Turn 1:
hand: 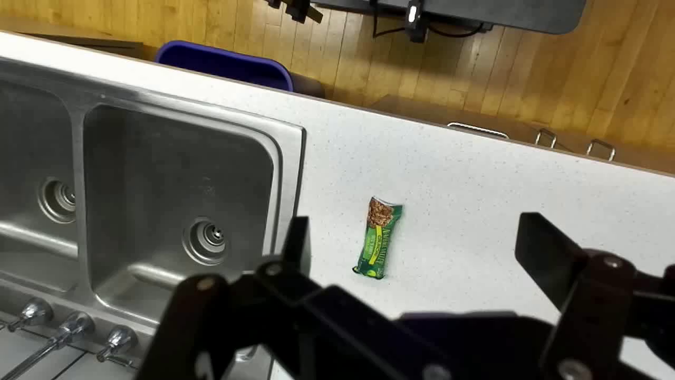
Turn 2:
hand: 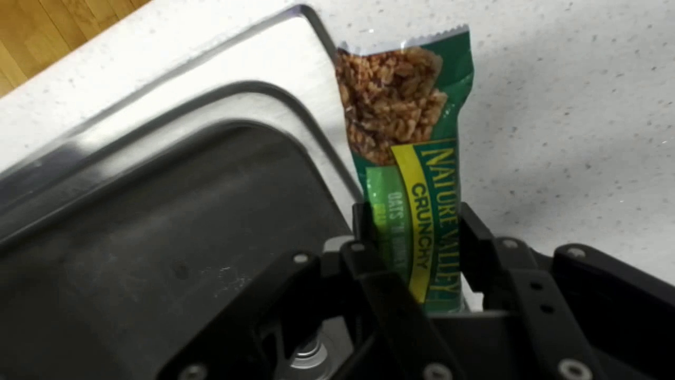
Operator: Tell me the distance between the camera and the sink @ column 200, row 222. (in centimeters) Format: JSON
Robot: {"answer_cm": 42.1}
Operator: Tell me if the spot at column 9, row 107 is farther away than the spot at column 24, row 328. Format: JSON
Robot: {"answer": false}
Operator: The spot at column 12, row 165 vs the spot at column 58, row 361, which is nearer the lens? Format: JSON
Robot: {"answer": "spot at column 12, row 165"}
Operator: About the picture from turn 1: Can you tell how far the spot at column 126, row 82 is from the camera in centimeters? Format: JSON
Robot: {"answer_cm": 63.0}
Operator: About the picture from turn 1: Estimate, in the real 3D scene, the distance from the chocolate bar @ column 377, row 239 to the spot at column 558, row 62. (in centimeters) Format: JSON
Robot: {"answer_cm": 104.1}
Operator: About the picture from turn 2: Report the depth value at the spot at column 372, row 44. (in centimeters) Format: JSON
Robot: {"answer_cm": 22.9}
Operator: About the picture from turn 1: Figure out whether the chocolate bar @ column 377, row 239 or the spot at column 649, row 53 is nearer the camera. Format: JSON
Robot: {"answer": "chocolate bar @ column 377, row 239"}
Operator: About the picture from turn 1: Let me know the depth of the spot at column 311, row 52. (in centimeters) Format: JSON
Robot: {"answer_cm": 140.8}
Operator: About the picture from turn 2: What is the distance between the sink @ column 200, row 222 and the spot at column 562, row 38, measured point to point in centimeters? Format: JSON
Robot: {"answer_cm": 36.6}
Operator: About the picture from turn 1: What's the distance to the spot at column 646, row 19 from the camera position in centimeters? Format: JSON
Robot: {"answer_cm": 116.7}
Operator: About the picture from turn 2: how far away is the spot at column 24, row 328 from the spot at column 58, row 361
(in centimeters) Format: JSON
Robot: {"answer_cm": 4.9}
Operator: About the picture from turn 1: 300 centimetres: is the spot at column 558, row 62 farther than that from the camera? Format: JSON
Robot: {"answer": false}
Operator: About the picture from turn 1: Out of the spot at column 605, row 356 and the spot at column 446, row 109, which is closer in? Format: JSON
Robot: {"answer": "spot at column 605, row 356"}
